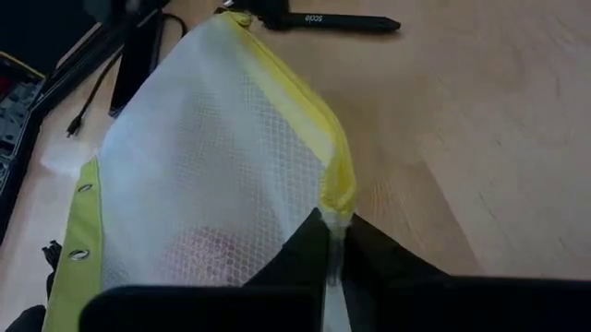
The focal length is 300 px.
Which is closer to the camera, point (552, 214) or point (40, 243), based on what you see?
point (552, 214)

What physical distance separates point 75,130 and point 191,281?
40.5cm

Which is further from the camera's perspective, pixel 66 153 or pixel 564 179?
pixel 66 153

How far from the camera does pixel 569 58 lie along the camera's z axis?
146 mm

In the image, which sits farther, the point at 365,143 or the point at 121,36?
the point at 121,36

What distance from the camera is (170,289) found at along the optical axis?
35mm

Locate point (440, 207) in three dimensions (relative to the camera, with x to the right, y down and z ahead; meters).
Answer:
(0.072, 0.019, 0.150)

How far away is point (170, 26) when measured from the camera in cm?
41.1

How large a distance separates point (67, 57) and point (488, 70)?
708mm

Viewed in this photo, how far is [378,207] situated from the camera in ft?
0.55

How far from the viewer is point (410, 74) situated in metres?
0.19

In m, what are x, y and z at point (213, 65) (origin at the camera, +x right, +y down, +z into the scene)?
(-0.064, -0.078, 0.227)

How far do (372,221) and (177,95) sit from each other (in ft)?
0.64

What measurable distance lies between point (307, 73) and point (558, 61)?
0.496 ft

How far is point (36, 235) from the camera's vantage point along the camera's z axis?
0.39 m

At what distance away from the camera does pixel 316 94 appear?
222 mm

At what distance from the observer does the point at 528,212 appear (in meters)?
0.13
